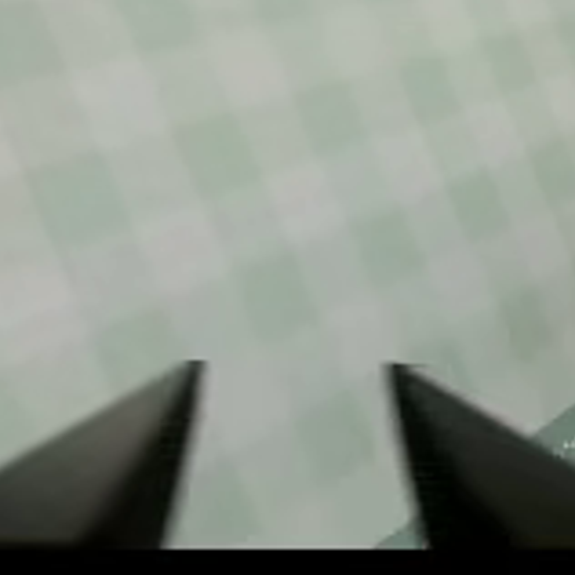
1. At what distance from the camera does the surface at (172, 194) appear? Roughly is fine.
Approximately 17 inches.
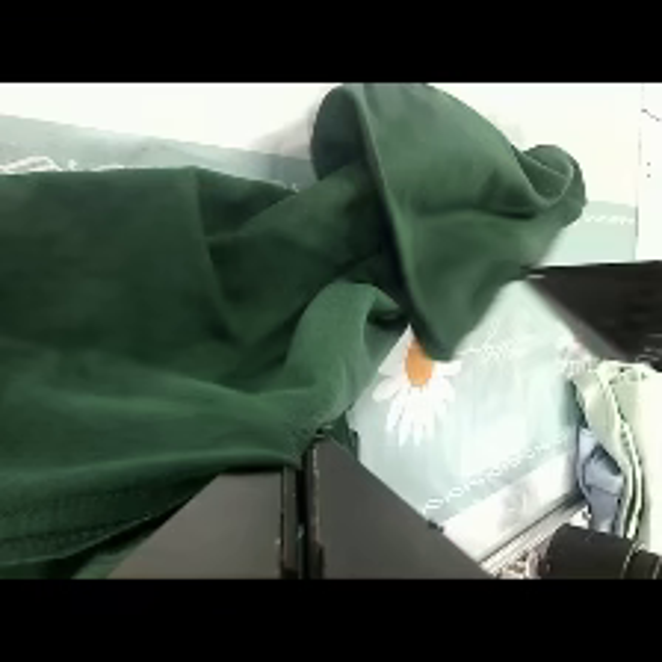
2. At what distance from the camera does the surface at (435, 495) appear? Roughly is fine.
Approximately 22 inches.
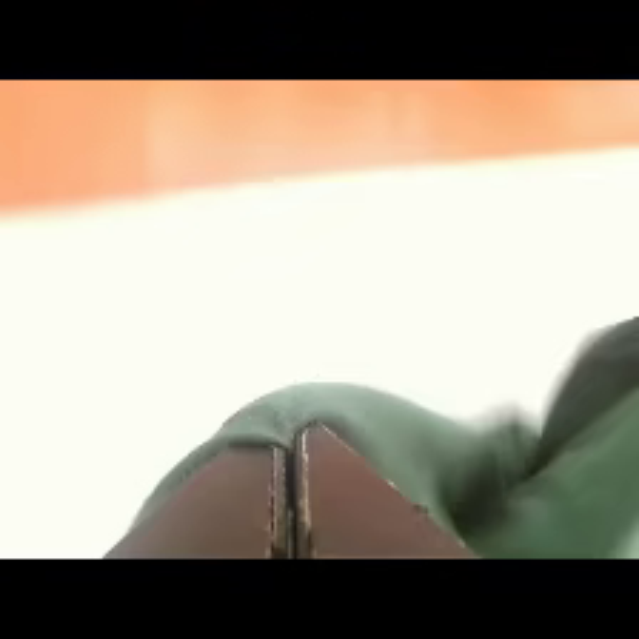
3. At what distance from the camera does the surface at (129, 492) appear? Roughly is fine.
Approximately 21 inches.
